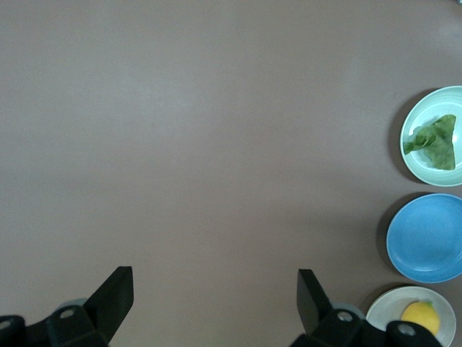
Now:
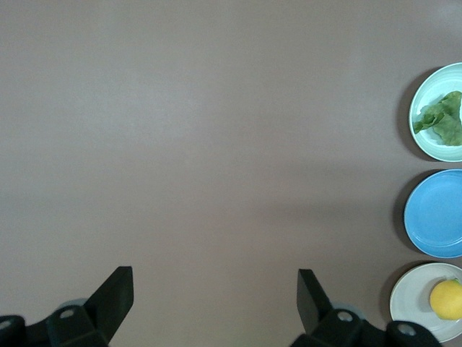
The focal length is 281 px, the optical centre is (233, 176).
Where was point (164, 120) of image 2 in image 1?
[153, 117]
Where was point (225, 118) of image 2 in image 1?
[214, 121]
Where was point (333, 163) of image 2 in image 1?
[320, 176]
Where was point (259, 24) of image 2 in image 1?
[256, 28]
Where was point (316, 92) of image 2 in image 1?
[308, 102]
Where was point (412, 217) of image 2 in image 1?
[395, 238]
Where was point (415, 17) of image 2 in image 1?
[416, 36]
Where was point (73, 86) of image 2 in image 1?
[65, 75]
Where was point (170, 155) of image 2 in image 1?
[156, 153]
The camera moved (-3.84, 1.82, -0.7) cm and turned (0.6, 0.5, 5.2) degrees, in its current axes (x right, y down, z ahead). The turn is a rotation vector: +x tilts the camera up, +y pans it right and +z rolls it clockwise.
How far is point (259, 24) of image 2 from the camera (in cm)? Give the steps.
Same point in image 1: (256, 28)
Lens distortion: small
With the camera's turn undone = (256, 28) rotated by (-0.6, -0.5, -5.2) degrees = (240, 30)
Shift in x = 240 − 259 = -19 px
Pixels from centre = 240 − 233 = 7 px
Depth = (focal length × move right − pixels from centre × move ahead) / shift = (281 × (-3.84) − 7 × (-0.7)) / (-19) = (-1079.04 − (-4.9)) / (-19) = -1074.14 / (-19) = 56.5 cm
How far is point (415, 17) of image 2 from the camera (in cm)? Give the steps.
Same point in image 1: (416, 36)
Lens distortion: small
With the camera's turn undone = (416, 36) rotated by (-0.6, -0.5, -5.2) degrees = (398, 25)
Shift in x = 398 − 415 = -17 px
Pixels from centre = 398 − 233 = 165 px
Depth = (focal length × move right − pixels from centre × move ahead) / shift = (281 × (-3.84) − 165 × (-0.7)) / (-17) = (-1079.04 − (-115.5)) / (-17) = -963.54 / (-17) = 56.7 cm
